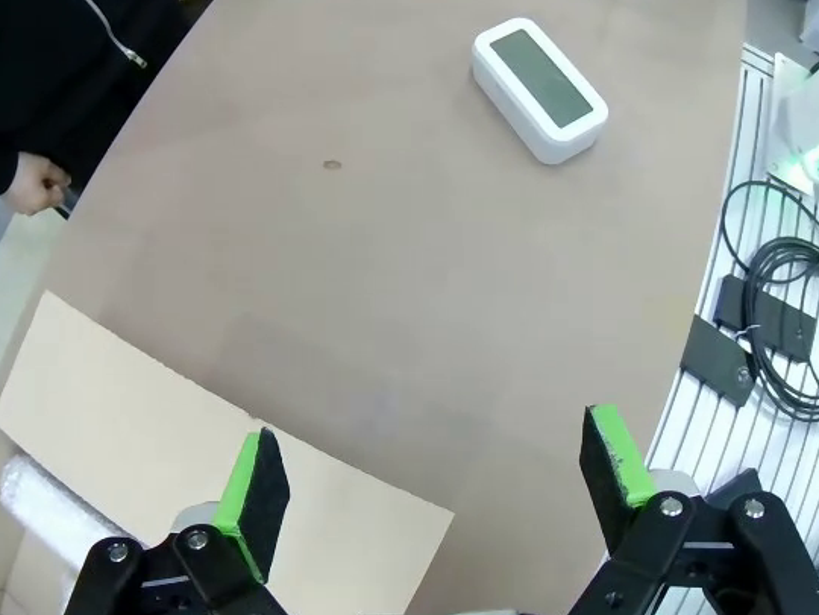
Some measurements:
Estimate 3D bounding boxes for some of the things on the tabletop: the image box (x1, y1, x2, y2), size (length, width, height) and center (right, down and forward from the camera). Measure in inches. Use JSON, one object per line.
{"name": "white digital clock", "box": [472, 18, 608, 164], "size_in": [5.6, 3.1, 1.9], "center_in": [4.6, -7.7, 18.7]}

